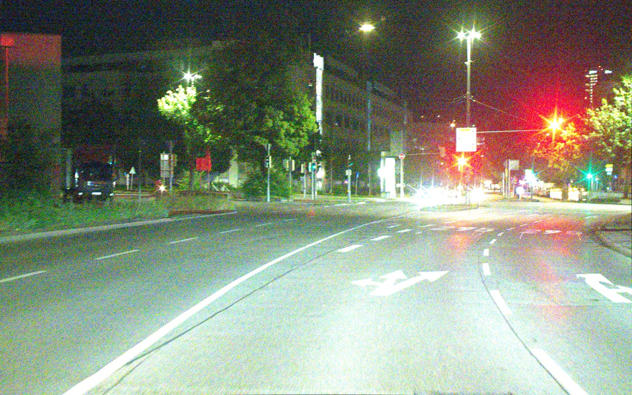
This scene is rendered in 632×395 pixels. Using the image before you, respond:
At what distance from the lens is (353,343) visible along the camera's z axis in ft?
36.5

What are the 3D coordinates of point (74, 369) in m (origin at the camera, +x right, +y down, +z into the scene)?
(-1.96, 1.43, 9.24)

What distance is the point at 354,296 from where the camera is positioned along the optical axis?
1578cm

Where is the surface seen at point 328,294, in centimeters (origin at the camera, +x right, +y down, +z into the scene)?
(21, 143, 1610)

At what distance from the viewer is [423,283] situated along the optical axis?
18.0 meters

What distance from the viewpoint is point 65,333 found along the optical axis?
1139cm

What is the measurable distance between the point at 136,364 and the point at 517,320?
5.30 meters

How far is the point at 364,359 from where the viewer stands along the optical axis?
10051 millimetres

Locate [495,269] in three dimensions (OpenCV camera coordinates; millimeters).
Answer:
(3426, 1429, 21271)

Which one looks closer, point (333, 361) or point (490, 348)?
point (333, 361)

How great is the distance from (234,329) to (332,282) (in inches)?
235

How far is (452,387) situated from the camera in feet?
28.7

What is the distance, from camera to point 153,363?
31.6 ft

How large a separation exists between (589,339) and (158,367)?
466cm

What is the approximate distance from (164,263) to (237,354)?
35.5ft

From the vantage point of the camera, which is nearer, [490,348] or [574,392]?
[574,392]

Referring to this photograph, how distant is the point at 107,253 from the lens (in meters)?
23.2

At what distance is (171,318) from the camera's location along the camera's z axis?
1287 cm

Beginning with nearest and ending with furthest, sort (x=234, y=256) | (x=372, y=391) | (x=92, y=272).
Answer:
(x=372, y=391), (x=92, y=272), (x=234, y=256)

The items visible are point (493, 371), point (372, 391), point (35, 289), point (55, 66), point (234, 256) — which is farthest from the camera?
point (55, 66)

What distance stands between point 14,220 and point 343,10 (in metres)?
9.98

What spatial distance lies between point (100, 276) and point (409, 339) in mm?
7854

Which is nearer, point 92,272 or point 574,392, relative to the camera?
point 574,392
